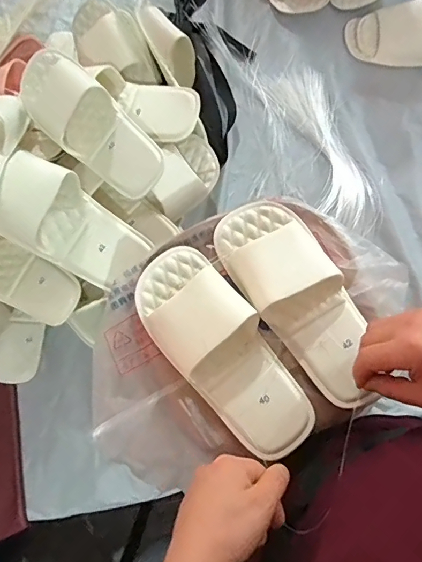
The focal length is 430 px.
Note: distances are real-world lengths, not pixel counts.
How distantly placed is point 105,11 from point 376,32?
50.4 centimetres

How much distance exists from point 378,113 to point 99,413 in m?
0.712

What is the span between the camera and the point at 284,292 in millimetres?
413

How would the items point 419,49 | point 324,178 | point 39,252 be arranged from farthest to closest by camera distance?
point 419,49, point 324,178, point 39,252

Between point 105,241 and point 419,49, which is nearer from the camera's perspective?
point 105,241

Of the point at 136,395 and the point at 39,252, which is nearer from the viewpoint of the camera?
the point at 136,395

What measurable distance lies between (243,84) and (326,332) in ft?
1.818

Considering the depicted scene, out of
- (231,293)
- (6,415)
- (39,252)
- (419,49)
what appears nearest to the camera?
(231,293)

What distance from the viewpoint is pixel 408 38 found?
81.9 cm

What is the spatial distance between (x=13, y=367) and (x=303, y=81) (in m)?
0.700

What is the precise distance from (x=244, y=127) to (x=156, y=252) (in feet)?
1.350

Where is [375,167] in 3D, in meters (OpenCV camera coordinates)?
(0.290, -0.200, 0.758)

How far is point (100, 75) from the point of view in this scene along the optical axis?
2.090ft

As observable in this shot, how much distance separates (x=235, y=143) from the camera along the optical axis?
771 mm

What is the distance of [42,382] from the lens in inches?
25.25

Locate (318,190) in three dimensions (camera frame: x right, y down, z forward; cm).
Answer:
(18.5, -15.6, 73.7)

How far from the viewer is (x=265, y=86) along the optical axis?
2.618 feet

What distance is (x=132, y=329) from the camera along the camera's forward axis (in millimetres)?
452

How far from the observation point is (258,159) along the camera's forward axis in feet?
2.482

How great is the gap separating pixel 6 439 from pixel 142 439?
12.96 inches

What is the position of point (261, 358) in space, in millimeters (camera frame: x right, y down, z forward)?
(52, 79, 440)

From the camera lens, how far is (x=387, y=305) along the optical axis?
1.494 feet

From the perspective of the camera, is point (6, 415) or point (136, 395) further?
point (6, 415)
